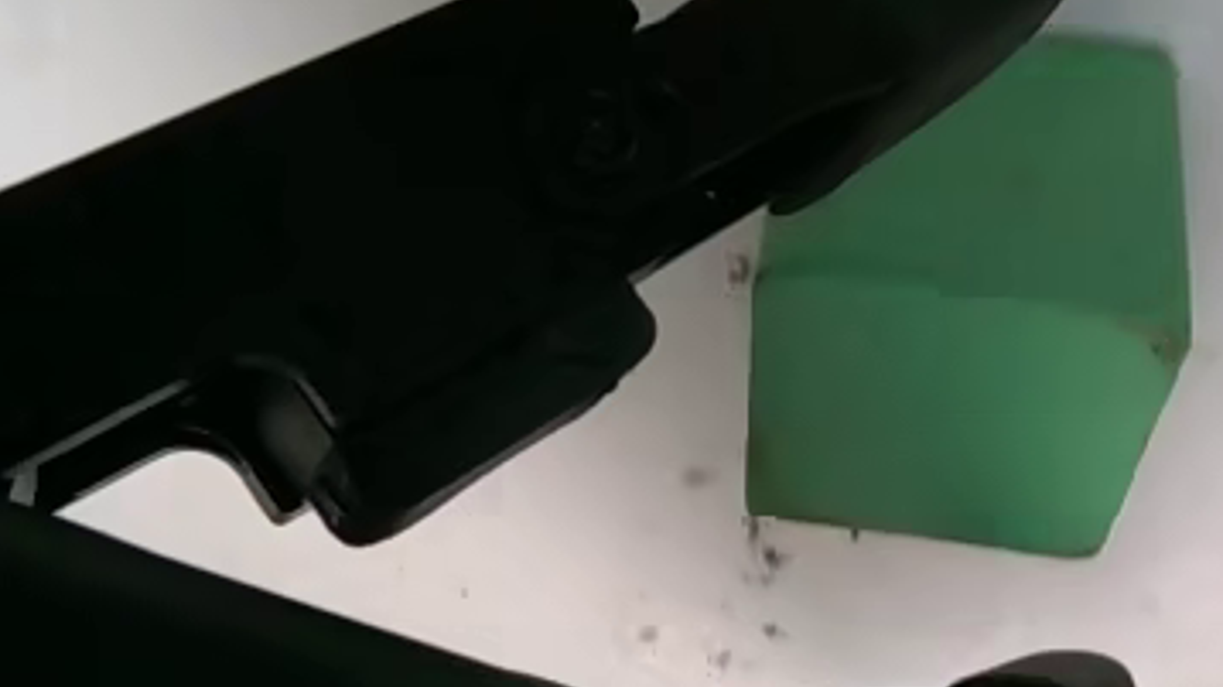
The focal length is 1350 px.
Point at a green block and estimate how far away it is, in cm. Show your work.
Position in the image: (968, 322)
Edges: (763, 257), (1187, 310)
Apparent size = sqrt((1187 - 763)^2 + (310 - 257)^2) = 427 px
Real size ≈ 4.5 cm
Distance = focal length * real size / apparent size = 1350 * 4.5 / 427 = 14.2 cm
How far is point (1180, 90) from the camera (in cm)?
17.5
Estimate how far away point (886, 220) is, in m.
0.144
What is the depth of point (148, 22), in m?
0.193
